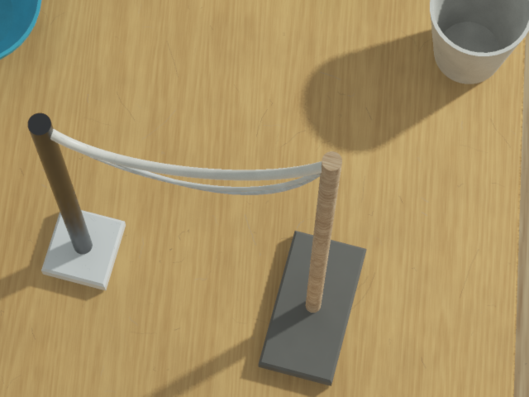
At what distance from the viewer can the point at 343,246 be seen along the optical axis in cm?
138.6

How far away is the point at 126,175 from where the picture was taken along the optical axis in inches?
55.84

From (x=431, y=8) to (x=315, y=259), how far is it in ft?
0.853

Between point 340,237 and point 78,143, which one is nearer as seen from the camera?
point 78,143

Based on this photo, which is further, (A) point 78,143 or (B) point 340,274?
(B) point 340,274

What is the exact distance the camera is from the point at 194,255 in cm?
139.8

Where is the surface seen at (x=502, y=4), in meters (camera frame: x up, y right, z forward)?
(0.159, 0.196, 1.411)

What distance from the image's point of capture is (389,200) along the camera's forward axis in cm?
141.3

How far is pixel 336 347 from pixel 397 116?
20.8cm

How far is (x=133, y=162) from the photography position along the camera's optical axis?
1.132 metres

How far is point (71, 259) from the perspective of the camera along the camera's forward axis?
4.533 feet

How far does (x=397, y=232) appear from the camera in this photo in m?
1.405

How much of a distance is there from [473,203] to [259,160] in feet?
0.590

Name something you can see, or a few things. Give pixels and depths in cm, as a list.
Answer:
- cup (476,35): 145.2 cm

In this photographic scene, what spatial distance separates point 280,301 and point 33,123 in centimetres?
33.6

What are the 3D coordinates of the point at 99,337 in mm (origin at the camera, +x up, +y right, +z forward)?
(-111, -132, 1378)

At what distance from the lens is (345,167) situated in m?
1.421
